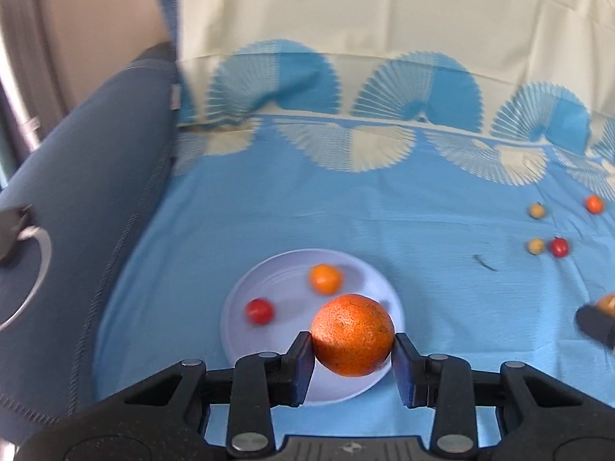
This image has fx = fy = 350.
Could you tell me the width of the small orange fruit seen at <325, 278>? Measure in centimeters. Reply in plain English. The width across the small orange fruit seen at <325, 278> works out to 4.0 cm.
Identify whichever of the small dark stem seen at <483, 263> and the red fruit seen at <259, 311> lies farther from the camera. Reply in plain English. For the small dark stem seen at <483, 263> versus the red fruit seen at <259, 311>, the deeper object is the small dark stem.
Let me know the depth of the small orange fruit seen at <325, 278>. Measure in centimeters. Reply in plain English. From the lens, the small orange fruit seen at <325, 278> is about 39.5 cm away.
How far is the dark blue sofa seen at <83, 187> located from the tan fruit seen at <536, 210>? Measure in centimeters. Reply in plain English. The dark blue sofa seen at <83, 187> and the tan fruit seen at <536, 210> sit about 65.5 cm from each other.
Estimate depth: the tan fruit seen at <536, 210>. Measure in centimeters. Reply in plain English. Looking through the camera, the tan fruit seen at <536, 210> is about 51.8 cm away.
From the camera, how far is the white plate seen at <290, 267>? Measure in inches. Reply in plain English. The white plate seen at <290, 267> has a depth from the camera of 16.3 in.
